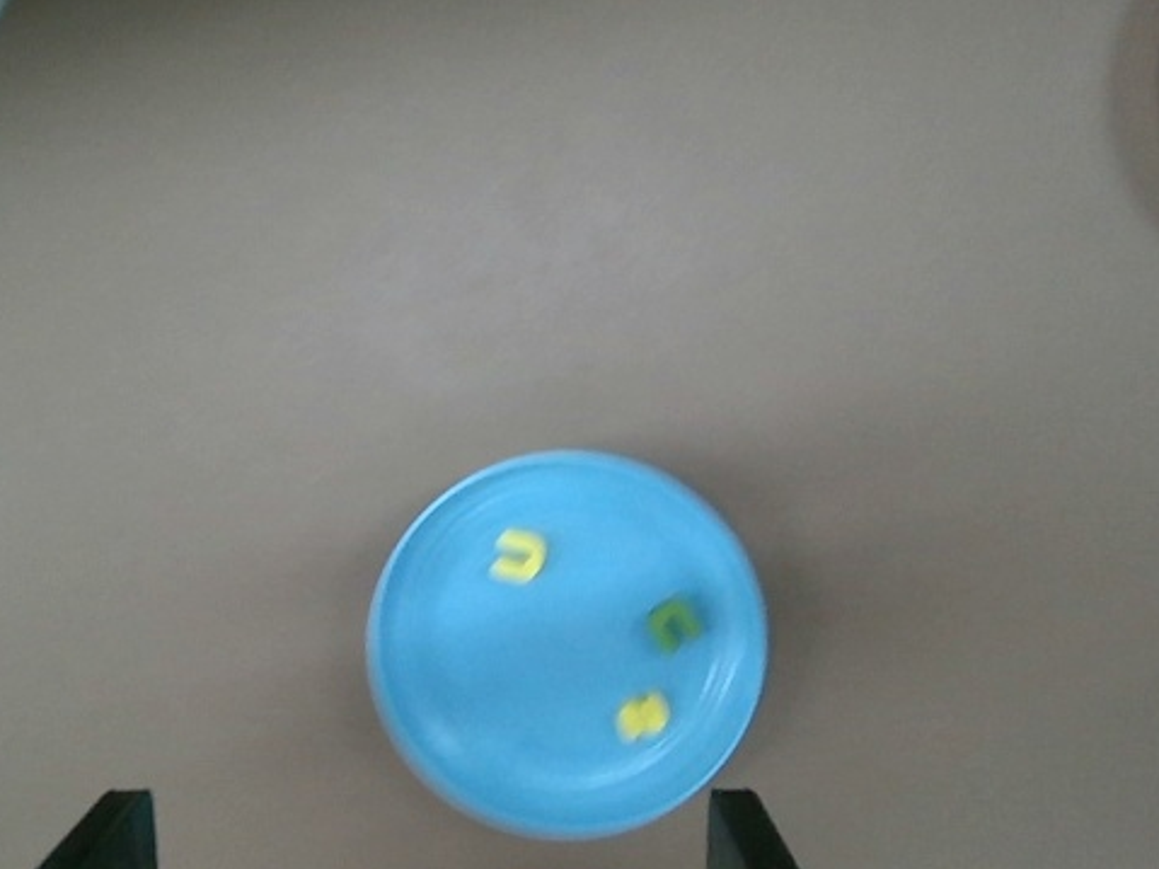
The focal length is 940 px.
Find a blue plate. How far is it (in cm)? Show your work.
Position in the image: (569, 613)
Endpoints: (368, 645), (765, 645)
Size in pixels = 765 - 368 = 397 px
Real size ≈ 20.0 cm
Distance from the camera = focal length * real size / size in pixels = 940 * 20.0 / 397 = 47.4 cm
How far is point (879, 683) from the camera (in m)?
0.487
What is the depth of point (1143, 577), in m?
0.473
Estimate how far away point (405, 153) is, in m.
0.478
